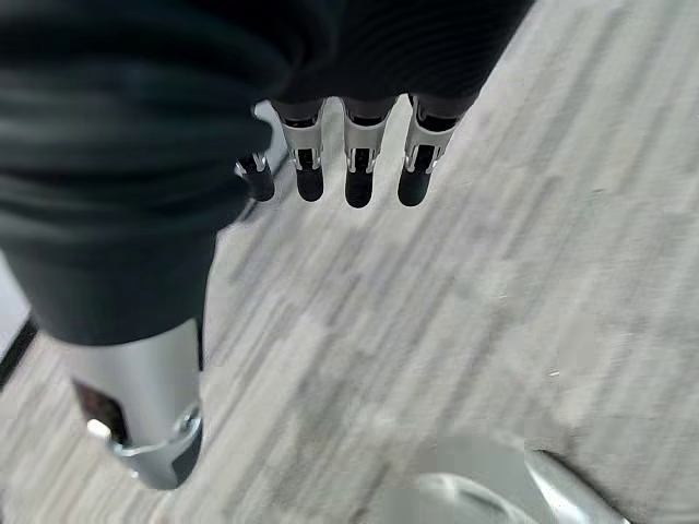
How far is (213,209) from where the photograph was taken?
0.062 m

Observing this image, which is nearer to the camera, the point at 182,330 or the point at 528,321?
the point at 182,330

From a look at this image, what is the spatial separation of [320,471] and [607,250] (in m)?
0.601

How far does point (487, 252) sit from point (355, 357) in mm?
303

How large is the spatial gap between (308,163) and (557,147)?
24.65 inches

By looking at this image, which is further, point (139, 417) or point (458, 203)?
point (458, 203)

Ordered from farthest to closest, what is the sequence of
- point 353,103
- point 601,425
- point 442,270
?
point 442,270 → point 601,425 → point 353,103

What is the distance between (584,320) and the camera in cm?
51.9

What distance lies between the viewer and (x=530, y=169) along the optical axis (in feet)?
2.021

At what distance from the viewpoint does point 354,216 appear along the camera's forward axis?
737 mm

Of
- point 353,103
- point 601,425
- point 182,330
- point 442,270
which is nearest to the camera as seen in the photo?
point 182,330

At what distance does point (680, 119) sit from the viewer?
1.770 feet

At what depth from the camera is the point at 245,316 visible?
0.785m

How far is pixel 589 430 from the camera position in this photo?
48.3 centimetres

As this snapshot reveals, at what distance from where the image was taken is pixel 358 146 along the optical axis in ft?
0.484

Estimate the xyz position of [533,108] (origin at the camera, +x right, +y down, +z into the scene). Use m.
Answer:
(0.377, -0.319, 0.648)

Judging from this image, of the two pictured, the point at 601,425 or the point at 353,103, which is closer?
the point at 353,103

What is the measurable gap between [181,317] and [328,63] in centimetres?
6.3

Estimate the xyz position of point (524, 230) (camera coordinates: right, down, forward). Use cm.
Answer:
(32.7, -8.1, 58.7)

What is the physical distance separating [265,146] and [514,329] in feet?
1.877

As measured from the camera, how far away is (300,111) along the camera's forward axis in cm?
12.6

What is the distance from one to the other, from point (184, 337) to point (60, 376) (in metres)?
1.272

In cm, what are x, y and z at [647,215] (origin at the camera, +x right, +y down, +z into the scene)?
(48.0, -9.6, 52.4)
